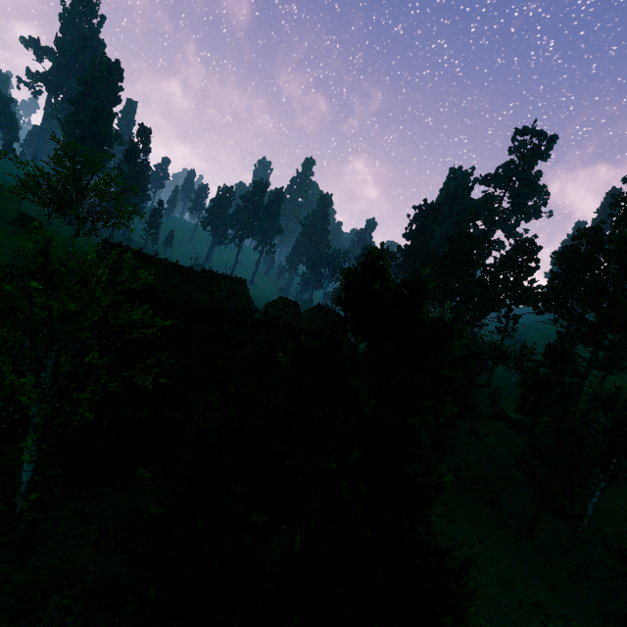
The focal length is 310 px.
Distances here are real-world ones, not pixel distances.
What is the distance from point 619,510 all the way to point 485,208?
58941mm

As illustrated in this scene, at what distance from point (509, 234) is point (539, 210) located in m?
8.33

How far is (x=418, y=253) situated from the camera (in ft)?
249

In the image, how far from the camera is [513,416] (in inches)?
1757

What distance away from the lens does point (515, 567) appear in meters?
18.1

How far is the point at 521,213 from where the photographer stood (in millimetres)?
71938

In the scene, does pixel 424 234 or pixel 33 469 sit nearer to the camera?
pixel 33 469

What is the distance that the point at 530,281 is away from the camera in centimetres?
6012

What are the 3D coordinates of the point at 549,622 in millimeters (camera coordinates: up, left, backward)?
(-14804, -11285, -15016)

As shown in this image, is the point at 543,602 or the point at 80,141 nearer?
the point at 543,602

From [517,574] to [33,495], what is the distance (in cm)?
2380

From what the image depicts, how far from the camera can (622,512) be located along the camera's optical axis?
2583 cm

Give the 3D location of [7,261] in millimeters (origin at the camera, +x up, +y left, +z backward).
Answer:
(6499, 37964, -38875)

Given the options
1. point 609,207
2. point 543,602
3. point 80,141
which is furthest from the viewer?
point 80,141

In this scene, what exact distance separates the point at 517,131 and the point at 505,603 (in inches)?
3566

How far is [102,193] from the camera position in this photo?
35.0 meters

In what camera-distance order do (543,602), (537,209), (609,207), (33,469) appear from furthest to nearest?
(537,209) > (609,207) > (543,602) > (33,469)

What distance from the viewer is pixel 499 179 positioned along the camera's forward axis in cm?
7644

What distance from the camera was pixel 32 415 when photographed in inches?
405

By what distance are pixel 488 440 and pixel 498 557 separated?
24.5 m

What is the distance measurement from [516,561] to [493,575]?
3100mm

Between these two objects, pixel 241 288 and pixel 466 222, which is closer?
pixel 241 288

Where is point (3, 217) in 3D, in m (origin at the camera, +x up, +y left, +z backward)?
(15.49, 50.29, -50.84)
